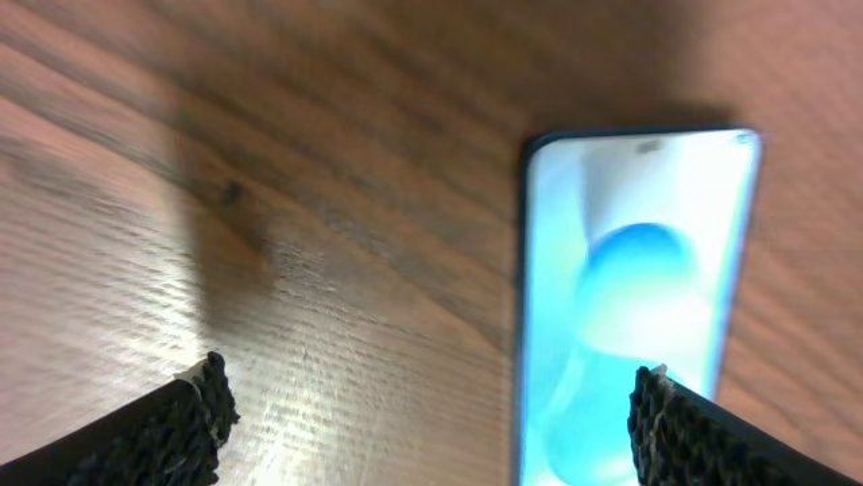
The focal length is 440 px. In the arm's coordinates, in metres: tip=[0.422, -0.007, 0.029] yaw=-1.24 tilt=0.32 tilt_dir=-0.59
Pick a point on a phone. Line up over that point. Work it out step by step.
Phone: at (637, 197)
Where the gripper would land: (399, 324)
Gap right in the image ≈ 0.069 m
Gap up in the image ≈ 0.038 m
Image right, in the arm's axes = (cos(yaw), sin(yaw)) = (cos(-1.24), sin(-1.24)) = (0.325, -0.946)
Image up, in the arm's axes = (-sin(yaw), cos(yaw)) = (0.946, 0.325)
Move = gap right · image right + gap up · image up = 0.069 · (0.325, -0.946) + 0.038 · (0.946, 0.325) = (0.058, -0.053) m
Target = tip + move = (0.422, -0.007) + (0.058, -0.053) = (0.480, -0.060) m
Distance to move = √(0.058² + (-0.053)²) = 0.079 m
Already lined up (within 0.02 m)? 0.079 ≥ 0.02, so no
